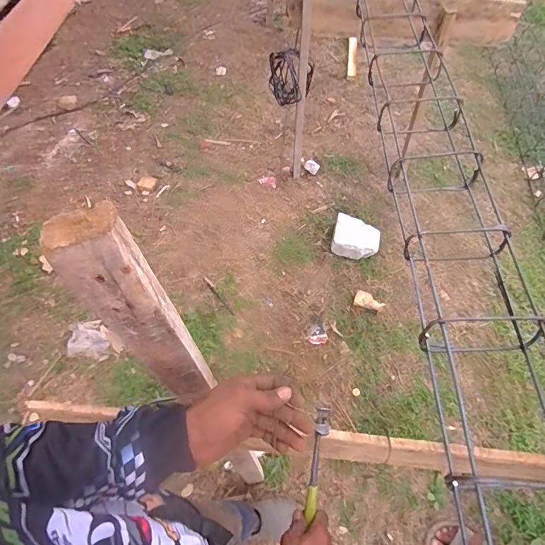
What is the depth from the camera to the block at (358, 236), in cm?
178.3
